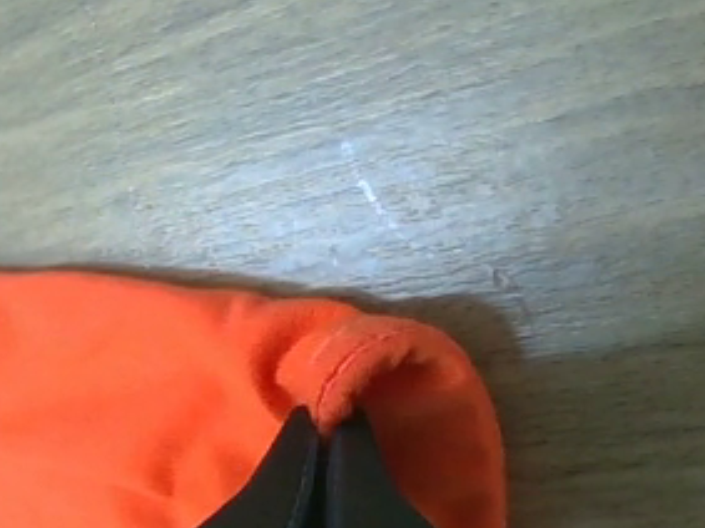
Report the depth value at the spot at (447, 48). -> 14.4 cm
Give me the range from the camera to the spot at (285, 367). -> 15.7 cm
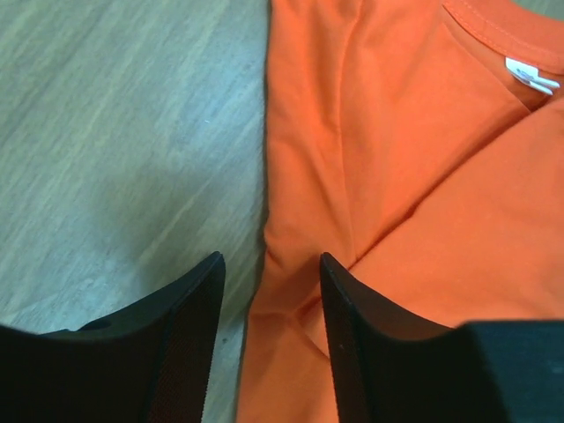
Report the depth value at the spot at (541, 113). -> 18.2 cm
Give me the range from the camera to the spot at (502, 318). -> 20.0 cm
